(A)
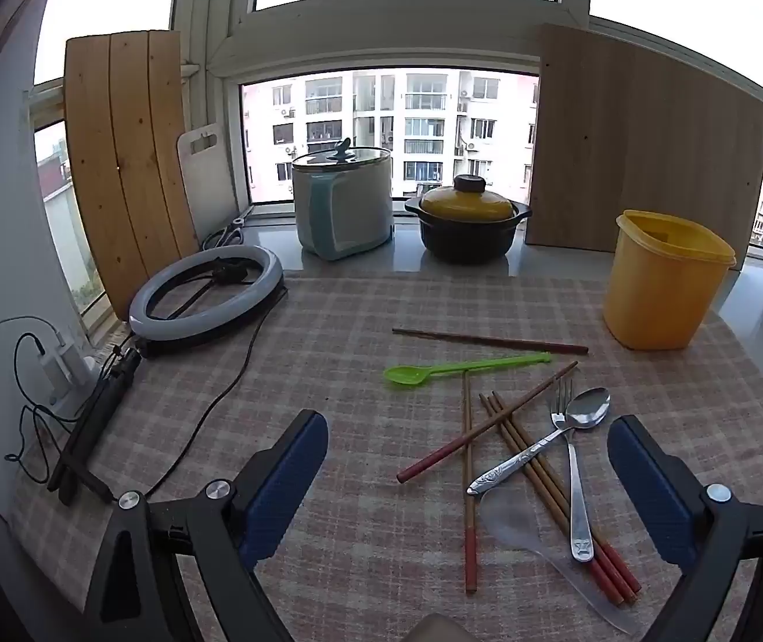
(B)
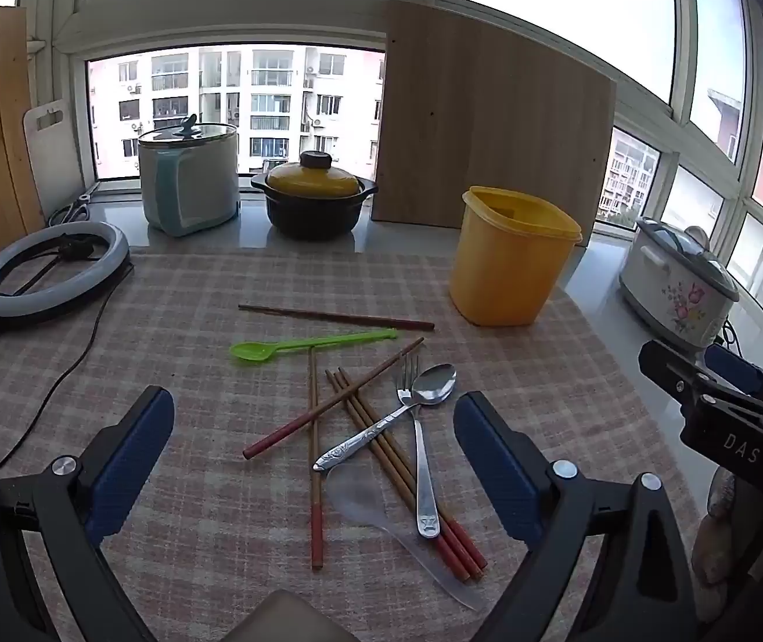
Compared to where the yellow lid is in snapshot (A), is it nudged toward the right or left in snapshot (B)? left
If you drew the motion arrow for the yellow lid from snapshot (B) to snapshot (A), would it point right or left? right
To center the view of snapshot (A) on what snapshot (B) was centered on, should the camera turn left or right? right
